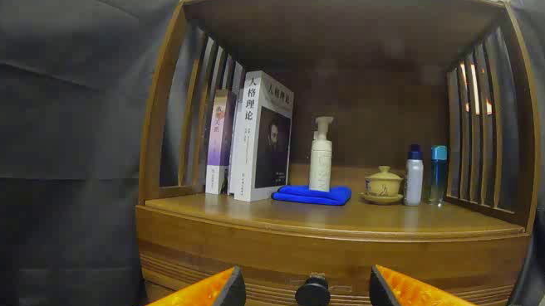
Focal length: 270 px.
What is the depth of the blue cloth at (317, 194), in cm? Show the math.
True size ≈ 14.9 cm
Edge pixels: (272, 194), (351, 195)
Apparent size = √((351 - 272)² + (195 - 194)²) = 79 px
Depth = focal length × true size / apparent size = 270 × 14.9 / 79 = 50.9 cm
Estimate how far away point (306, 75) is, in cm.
68.7
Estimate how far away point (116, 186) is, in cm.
80.3
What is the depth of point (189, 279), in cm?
29.9
